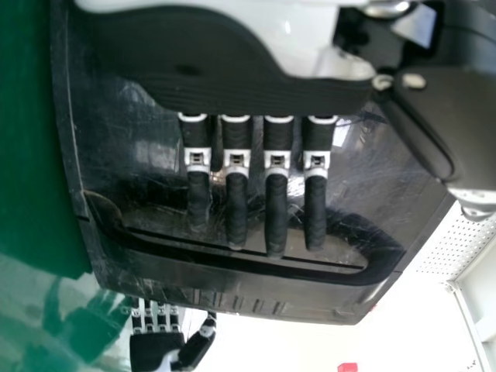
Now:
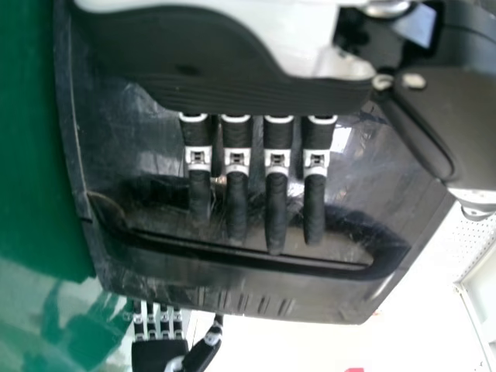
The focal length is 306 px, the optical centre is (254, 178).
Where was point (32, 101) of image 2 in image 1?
[29, 100]
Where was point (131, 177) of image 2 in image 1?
[128, 178]
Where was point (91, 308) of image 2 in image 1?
[90, 301]
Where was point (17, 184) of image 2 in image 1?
[14, 183]
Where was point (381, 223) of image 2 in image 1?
[377, 227]
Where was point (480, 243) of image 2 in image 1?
[475, 243]
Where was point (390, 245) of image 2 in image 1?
[386, 249]
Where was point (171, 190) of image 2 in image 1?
[168, 191]
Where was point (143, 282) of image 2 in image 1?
[139, 280]
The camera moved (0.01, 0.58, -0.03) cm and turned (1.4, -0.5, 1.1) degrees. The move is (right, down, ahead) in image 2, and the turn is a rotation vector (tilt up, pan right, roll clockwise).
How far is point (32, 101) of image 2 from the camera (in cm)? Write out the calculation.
In image 1: (29, 100)
Lens distortion: too large to triangulate
Depth ~ 14.2 cm
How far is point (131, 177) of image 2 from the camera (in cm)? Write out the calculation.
In image 1: (128, 178)
Lens distortion: too large to triangulate
Depth ~ 17.8 cm
